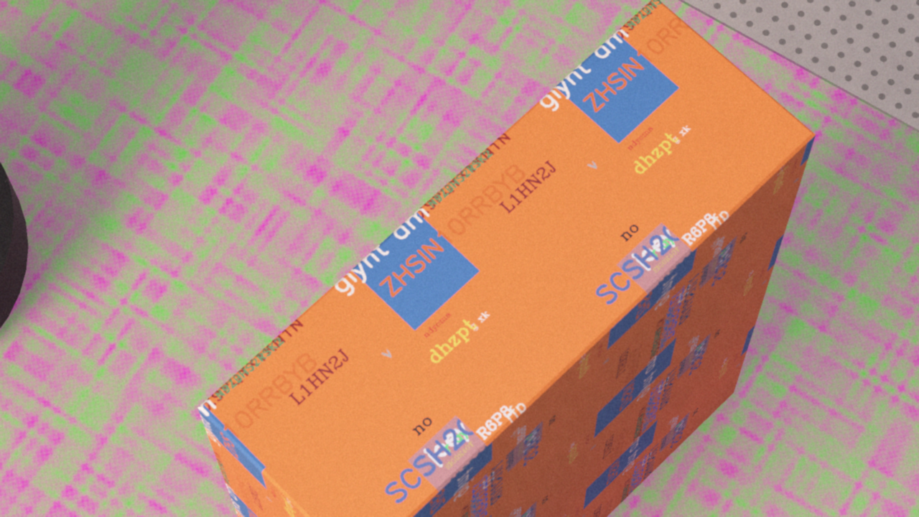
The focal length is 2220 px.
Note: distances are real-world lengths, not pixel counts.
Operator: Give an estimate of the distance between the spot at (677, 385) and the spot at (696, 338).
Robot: roughly 35mm
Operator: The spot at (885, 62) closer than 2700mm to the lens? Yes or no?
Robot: yes
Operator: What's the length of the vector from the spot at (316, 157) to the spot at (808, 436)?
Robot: roughly 203mm
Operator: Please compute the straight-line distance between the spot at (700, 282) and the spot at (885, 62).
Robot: roughly 1079mm
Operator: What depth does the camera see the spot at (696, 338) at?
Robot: roughly 654mm
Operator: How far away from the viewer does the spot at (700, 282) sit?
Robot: roughly 604mm
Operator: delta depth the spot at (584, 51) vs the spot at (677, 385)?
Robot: roughly 141mm
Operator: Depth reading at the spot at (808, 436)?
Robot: roughly 768mm
